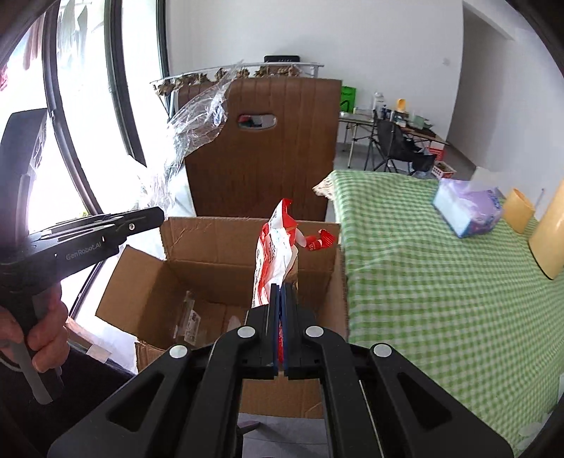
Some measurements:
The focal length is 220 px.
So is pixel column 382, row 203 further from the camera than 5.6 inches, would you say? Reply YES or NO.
YES.

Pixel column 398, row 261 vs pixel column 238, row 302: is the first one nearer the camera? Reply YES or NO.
YES.

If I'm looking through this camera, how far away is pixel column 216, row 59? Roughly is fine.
65 inches.

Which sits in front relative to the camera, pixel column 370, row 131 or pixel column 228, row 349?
Pixel column 228, row 349.

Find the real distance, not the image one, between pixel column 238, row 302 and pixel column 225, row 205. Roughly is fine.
11 inches.

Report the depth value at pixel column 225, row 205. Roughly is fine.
23 inches.

